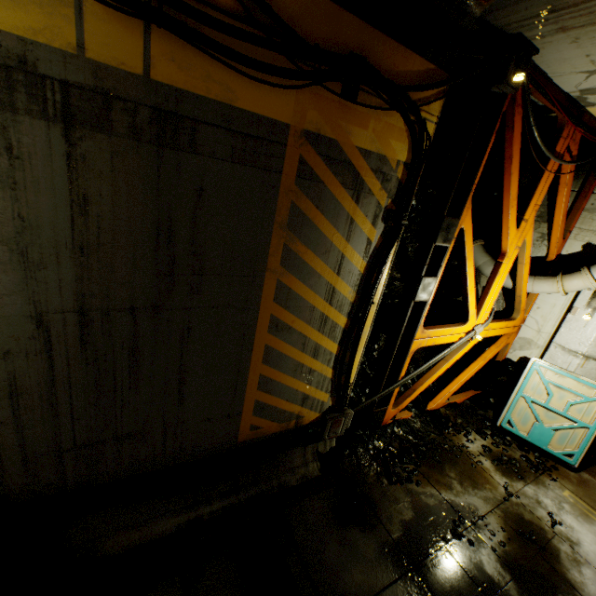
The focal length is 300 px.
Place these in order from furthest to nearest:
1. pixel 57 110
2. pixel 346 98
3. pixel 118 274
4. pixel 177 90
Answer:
pixel 346 98
pixel 118 274
pixel 177 90
pixel 57 110

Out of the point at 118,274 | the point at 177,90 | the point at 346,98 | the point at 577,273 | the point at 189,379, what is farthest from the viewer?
the point at 577,273

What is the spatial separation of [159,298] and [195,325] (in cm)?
53

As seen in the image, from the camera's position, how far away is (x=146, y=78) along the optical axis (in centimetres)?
241

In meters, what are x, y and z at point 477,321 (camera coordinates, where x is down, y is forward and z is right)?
(0.55, 6.92, 4.16)

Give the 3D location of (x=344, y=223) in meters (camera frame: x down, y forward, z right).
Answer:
(-0.98, 3.93, 0.61)

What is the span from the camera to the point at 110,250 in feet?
9.11

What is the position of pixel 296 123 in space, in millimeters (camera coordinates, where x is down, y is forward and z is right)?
(-1826, 3117, -15)

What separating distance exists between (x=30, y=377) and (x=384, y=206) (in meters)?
4.48

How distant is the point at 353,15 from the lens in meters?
2.96

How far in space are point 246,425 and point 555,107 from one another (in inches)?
287

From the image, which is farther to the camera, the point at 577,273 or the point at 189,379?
the point at 577,273

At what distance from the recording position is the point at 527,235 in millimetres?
6406

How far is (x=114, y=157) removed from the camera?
8.25 feet

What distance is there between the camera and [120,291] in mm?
2959

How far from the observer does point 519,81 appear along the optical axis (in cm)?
420

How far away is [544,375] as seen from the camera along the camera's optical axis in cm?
720

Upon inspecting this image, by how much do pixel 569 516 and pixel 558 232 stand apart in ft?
19.7

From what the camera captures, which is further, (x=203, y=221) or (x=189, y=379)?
(x=189, y=379)

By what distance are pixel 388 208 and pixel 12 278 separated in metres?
4.20

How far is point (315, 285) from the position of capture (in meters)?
4.12

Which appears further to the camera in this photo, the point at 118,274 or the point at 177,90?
the point at 118,274

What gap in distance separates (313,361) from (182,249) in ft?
8.74
